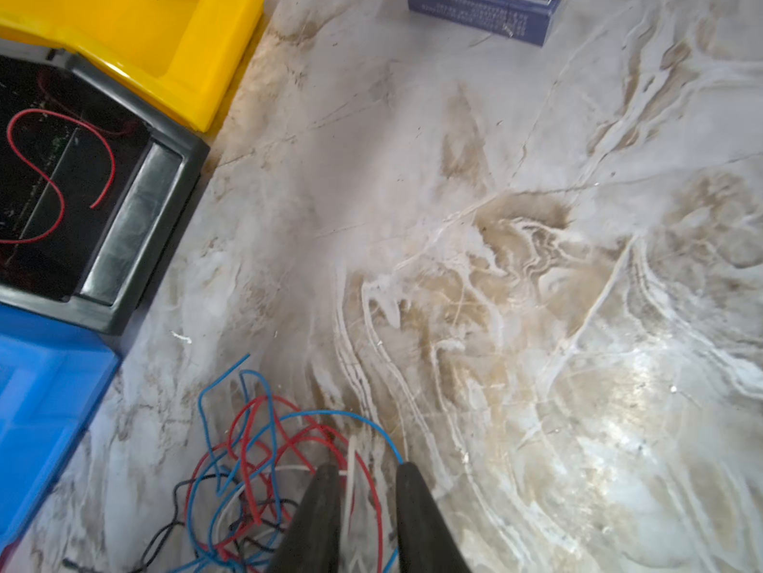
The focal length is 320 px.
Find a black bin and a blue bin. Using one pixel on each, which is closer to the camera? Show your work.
Black bin: pixel (19, 113), depth ~ 23.0 cm
Blue bin: pixel (12, 373), depth ~ 14.6 cm
Compare the depths: 14.6 < 23.0
Closer: blue bin
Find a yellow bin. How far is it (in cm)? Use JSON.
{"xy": [134, 45], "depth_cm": 26.5}
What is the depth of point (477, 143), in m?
0.18
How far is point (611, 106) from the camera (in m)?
0.17
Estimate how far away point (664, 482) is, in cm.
13.2
